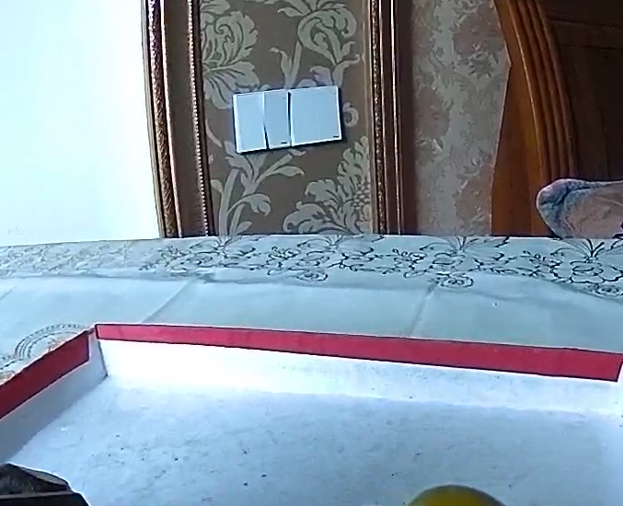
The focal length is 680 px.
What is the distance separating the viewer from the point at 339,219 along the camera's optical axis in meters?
1.140

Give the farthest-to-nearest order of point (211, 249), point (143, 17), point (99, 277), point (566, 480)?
point (143, 17)
point (211, 249)
point (99, 277)
point (566, 480)

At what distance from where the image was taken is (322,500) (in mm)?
278

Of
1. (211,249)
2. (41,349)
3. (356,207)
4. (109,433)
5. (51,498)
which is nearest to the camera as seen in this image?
(51,498)

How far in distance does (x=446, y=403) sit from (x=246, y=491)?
114 millimetres

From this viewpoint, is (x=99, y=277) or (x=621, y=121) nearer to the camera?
(x=99, y=277)

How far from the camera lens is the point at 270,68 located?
1.036m

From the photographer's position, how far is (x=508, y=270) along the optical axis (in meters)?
0.549

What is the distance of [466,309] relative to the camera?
1.546 ft

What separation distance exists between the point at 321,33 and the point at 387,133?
0.209 meters

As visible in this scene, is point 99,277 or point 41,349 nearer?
point 41,349

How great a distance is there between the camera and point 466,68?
1.245 metres

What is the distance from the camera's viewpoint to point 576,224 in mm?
1082

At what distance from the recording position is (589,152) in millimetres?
1232

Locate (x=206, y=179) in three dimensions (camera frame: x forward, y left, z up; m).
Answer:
(1.028, 0.160, 0.111)

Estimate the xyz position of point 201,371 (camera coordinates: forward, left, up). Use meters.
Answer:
(0.390, 0.064, -0.066)

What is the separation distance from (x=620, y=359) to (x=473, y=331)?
0.453 feet

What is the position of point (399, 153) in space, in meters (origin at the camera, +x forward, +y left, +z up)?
(1.169, -0.147, 0.173)

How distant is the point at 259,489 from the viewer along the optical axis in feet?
0.949

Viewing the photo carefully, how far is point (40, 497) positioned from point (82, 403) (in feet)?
0.731

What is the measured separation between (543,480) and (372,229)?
35.94 inches

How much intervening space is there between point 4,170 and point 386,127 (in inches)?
24.50

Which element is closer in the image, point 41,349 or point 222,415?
point 222,415
